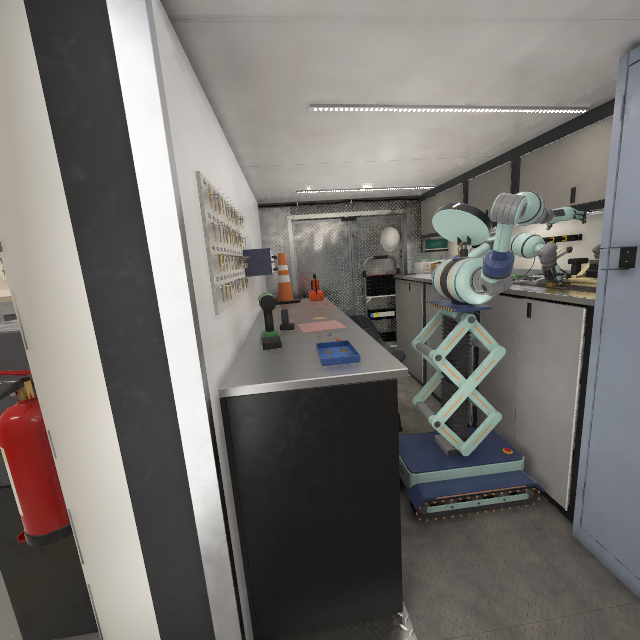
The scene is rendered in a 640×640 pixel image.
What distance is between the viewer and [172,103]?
2.366 feet

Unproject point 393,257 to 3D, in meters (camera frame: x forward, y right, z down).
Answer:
(3.452, 0.816, -0.694)

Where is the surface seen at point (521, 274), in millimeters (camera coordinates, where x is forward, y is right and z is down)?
(2352, 1525, -344)

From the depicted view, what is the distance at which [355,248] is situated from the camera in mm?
3446

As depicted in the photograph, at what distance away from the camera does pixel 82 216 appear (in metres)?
0.695

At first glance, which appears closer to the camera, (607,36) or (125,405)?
(125,405)

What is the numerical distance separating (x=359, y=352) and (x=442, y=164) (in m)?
1.767

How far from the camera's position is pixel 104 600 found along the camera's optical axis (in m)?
0.877

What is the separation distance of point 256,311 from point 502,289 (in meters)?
1.462

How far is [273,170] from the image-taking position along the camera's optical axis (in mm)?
2049

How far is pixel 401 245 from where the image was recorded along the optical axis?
349.6 centimetres

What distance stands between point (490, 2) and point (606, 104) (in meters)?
1.054

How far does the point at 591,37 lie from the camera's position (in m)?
0.936

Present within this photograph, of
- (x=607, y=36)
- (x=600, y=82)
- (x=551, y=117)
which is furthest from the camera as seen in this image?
(x=551, y=117)

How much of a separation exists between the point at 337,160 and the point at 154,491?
6.255 ft

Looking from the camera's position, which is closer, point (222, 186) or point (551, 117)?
point (222, 186)

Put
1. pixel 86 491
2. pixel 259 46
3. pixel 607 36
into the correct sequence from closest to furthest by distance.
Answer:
1. pixel 86 491
2. pixel 259 46
3. pixel 607 36

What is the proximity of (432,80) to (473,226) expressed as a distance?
596mm

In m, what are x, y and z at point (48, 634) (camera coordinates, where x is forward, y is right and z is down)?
(1.102, -0.963, 1.115)

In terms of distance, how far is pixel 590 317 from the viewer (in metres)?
1.253

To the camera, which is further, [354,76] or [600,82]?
[600,82]

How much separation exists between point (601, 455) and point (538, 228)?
1.577 meters

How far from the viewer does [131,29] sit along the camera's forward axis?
1.971ft
